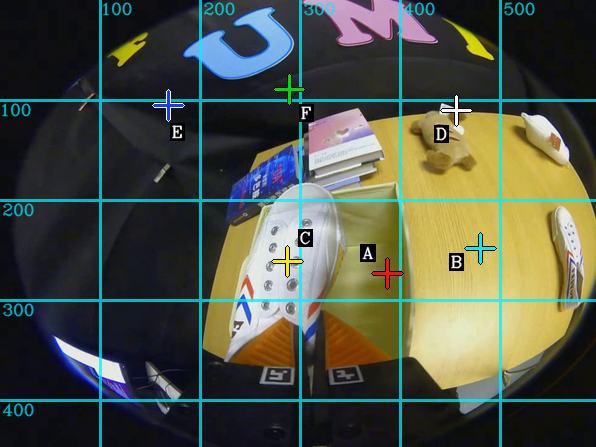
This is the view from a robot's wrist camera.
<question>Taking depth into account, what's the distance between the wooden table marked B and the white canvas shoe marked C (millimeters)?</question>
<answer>Approx. 335 millimeters</answer>
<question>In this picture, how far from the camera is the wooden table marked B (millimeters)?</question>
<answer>Approx. 244 millimeters</answer>
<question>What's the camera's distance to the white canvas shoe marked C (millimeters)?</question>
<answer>Approx. 146 millimeters</answer>
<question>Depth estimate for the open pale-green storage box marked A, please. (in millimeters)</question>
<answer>Approx. 312 millimeters</answer>
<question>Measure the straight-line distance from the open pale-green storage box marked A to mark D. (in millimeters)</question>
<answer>Approx. 515 millimeters</answer>
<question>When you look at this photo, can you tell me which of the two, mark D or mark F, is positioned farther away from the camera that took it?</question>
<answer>Mark F</answer>
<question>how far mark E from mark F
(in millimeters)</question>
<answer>Approx. 489 millimeters</answer>
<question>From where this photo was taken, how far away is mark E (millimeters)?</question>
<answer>Approx. 548 millimeters</answer>
